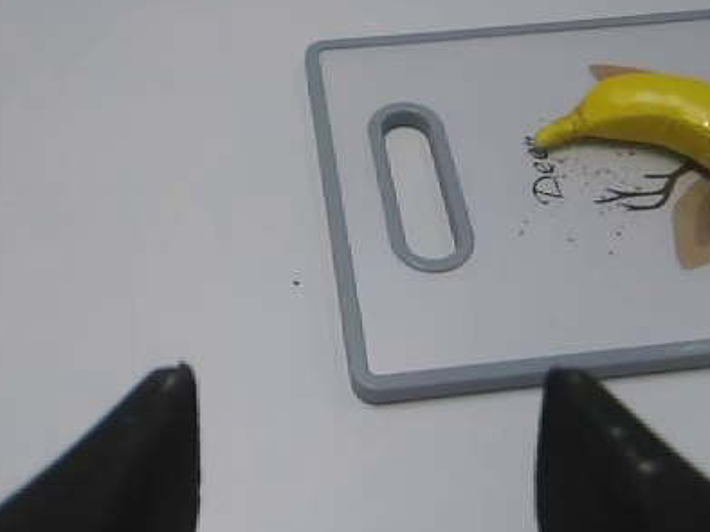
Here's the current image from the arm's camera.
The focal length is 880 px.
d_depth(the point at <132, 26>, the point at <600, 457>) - 0.421 m
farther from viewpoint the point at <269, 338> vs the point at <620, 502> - the point at <269, 338>
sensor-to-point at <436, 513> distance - 0.348 m
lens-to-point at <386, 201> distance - 0.430 m
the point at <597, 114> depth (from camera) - 0.437 m
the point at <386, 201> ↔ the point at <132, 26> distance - 0.203 m
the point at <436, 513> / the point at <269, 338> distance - 0.103 m
